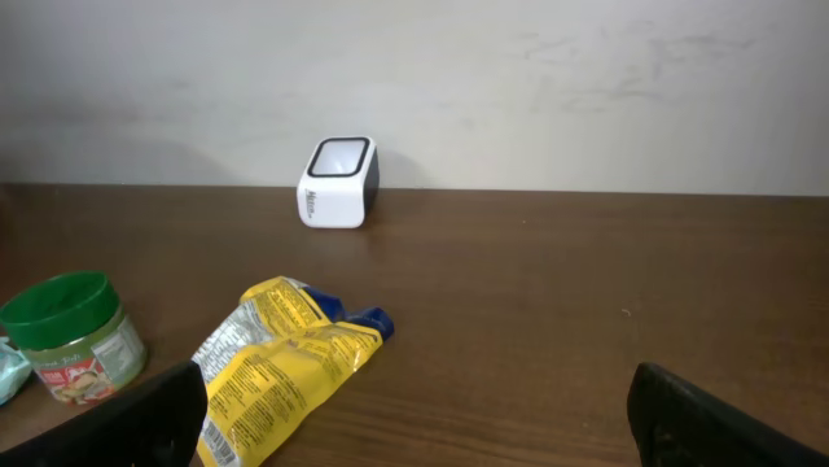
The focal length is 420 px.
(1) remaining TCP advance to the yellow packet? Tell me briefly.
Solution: Estimated 160 mm.
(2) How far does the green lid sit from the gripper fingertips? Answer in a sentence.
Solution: I estimate 315 mm.
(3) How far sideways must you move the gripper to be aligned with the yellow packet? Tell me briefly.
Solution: Roughly 87 mm left for the yellow packet.
